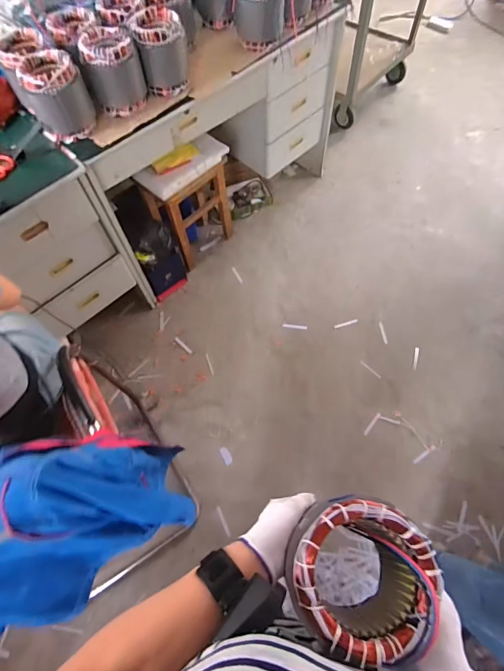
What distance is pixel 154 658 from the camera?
30.6 cm

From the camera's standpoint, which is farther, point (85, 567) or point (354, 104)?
point (354, 104)

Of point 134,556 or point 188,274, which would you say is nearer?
point 134,556

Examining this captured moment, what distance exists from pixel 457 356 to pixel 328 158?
1487 mm

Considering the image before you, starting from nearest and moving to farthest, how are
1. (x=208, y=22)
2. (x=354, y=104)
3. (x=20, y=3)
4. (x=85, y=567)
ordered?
(x=85, y=567)
(x=20, y=3)
(x=208, y=22)
(x=354, y=104)

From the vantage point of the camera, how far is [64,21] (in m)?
1.15

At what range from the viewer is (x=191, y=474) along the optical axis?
1373mm

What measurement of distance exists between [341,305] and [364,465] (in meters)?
0.78

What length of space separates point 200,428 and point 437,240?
1.65m

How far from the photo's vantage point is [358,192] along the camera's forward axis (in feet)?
7.06

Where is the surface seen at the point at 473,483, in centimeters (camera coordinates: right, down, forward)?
(87.0, 58.7, 137.6)

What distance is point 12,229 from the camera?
110.3 centimetres

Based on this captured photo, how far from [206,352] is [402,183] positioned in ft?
5.13

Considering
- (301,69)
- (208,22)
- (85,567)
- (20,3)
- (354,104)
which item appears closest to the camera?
(85,567)

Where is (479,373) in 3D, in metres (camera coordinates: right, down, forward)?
(0.975, 0.169, 1.543)

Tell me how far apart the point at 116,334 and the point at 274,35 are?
1.33 metres

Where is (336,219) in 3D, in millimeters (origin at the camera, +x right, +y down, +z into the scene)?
(464, -623, 2044)

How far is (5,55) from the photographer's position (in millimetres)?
1121

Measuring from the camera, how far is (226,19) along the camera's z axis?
1.43 metres

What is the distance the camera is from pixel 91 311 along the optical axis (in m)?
1.52

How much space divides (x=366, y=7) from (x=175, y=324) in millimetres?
1821

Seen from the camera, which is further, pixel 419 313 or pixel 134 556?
pixel 419 313

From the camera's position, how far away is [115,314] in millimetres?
1778
